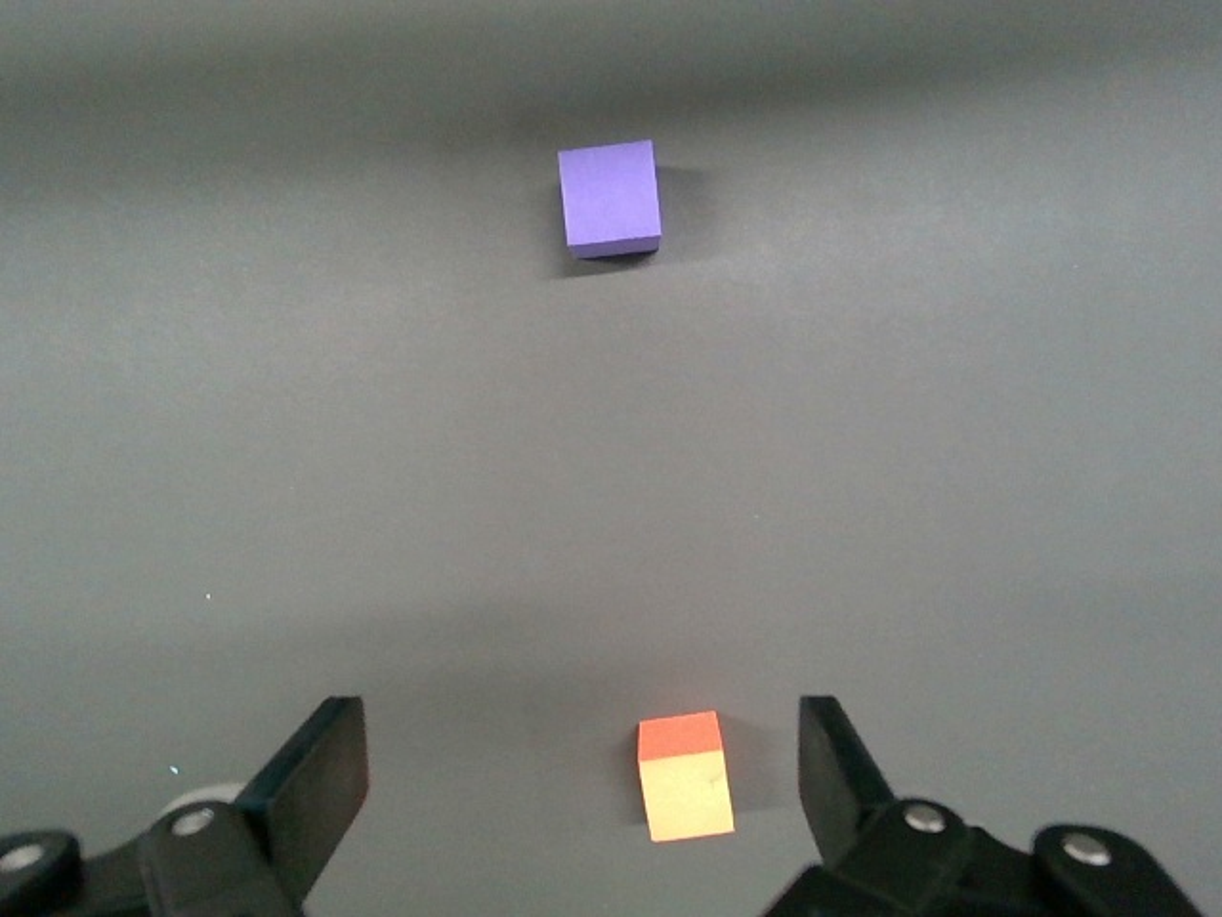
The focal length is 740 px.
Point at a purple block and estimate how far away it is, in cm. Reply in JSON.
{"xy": [608, 182], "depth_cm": 47.6}
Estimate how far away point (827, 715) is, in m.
0.139
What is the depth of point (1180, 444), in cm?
53.9
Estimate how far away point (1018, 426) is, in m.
0.542
